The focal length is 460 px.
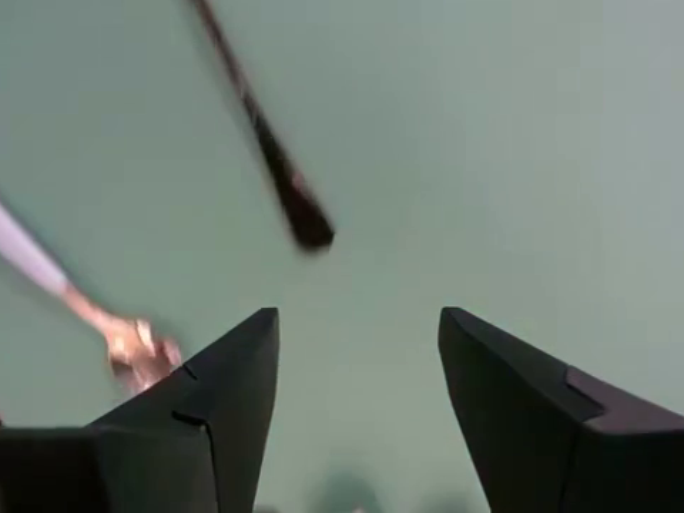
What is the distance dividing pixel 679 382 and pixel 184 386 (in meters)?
0.246

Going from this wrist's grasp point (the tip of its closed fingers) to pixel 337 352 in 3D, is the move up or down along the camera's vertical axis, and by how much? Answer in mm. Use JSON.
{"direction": "down", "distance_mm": 25}

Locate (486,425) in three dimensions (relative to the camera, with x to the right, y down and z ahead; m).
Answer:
(0.026, 0.031, 0.086)

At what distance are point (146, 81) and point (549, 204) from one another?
175 millimetres

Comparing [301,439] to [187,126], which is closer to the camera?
[187,126]

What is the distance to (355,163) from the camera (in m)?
0.194

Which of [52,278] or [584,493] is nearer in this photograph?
[584,493]

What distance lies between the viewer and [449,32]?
0.612 feet

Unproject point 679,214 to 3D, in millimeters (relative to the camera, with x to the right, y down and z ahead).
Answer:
(149, -19, 209)

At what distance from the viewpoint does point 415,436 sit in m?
0.221

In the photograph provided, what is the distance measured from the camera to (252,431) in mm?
80

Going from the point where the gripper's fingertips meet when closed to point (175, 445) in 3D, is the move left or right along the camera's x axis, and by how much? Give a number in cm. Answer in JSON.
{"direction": "left", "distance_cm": 2.4}

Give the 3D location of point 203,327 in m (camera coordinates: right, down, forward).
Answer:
(-0.061, 0.031, 0.202)

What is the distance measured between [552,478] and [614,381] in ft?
0.610

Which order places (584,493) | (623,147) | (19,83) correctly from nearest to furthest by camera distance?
(584,493), (19,83), (623,147)

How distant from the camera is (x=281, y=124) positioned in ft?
0.618

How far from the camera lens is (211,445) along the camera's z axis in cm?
5.8

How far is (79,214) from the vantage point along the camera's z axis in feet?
0.617

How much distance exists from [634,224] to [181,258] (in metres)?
0.198

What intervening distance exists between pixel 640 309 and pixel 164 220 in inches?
8.50

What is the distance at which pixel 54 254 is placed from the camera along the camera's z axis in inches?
7.50

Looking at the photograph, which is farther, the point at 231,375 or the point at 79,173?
the point at 79,173

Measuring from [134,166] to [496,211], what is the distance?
153mm

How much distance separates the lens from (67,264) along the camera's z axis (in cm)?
19.2

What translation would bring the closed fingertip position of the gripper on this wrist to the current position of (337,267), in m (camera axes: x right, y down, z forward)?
(-0.009, -0.014, 0.093)

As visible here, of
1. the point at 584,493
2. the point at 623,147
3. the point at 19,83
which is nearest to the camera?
the point at 584,493

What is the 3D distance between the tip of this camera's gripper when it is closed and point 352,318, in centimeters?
9.8
